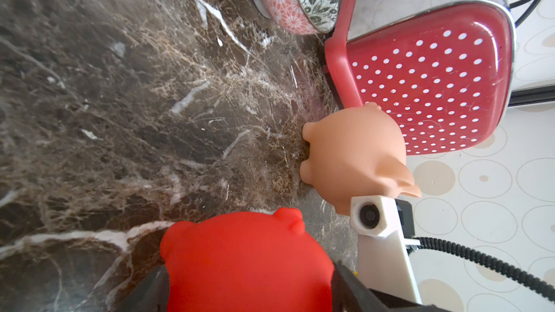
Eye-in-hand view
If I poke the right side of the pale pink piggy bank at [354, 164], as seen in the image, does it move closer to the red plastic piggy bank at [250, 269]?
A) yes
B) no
A
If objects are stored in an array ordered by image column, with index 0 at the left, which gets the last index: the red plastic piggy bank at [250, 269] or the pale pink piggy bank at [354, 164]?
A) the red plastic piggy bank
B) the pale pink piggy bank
B
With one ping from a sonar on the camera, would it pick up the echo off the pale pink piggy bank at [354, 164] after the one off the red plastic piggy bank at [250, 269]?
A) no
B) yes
B
